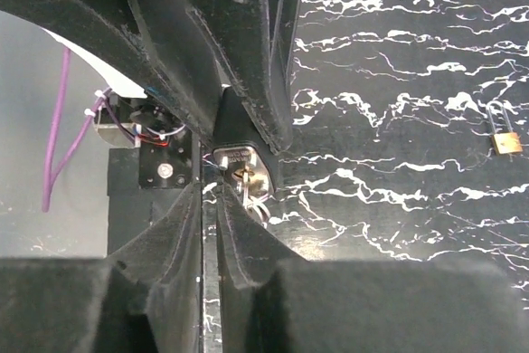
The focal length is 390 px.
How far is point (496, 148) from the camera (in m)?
0.504
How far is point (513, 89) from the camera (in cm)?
53.2
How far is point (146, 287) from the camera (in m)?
0.056
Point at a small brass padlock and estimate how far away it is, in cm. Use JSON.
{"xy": [505, 139], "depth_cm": 50.4}
